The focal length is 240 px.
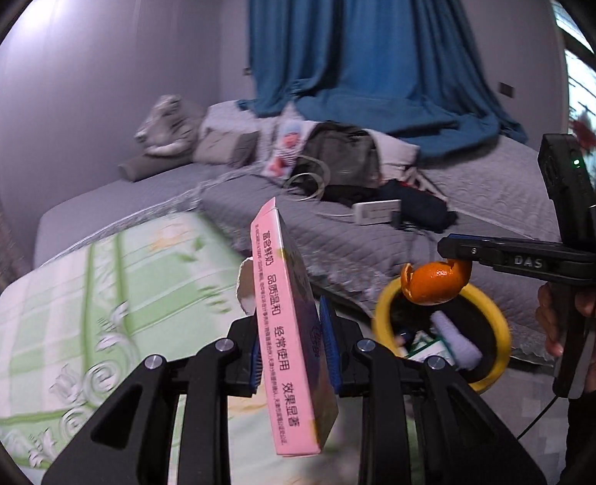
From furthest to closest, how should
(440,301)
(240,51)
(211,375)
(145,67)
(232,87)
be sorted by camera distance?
(232,87)
(240,51)
(145,67)
(440,301)
(211,375)

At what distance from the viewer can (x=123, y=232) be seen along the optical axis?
1.558 feet

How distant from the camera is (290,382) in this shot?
0.07m

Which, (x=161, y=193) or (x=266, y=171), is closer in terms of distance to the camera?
(x=161, y=193)

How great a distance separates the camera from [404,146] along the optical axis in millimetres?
1019

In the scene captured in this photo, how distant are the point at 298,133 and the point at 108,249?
44.08 inches

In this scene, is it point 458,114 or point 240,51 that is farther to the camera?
point 240,51

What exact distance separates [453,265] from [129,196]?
147.8 cm

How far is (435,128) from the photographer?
1003 mm

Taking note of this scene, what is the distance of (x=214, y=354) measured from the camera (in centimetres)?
7.3

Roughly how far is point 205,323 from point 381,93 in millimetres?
1553

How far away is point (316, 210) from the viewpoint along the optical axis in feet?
2.98

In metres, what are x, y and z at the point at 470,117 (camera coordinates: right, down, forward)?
(0.966, -0.690, 0.921)

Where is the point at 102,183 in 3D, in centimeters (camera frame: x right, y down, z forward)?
(-152.8, -45.8, 134.1)

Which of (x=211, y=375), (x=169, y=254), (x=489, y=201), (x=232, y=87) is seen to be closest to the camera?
(x=211, y=375)

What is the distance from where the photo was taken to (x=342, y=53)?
1213 mm

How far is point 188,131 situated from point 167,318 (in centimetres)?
186.0

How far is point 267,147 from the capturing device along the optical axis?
4.964ft

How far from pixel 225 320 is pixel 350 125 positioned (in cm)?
115.7

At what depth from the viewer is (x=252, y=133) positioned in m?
1.51

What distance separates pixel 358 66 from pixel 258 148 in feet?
3.00

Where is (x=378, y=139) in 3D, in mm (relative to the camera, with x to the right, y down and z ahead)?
(404, -512, 1049)

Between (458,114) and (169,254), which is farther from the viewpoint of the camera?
(458,114)
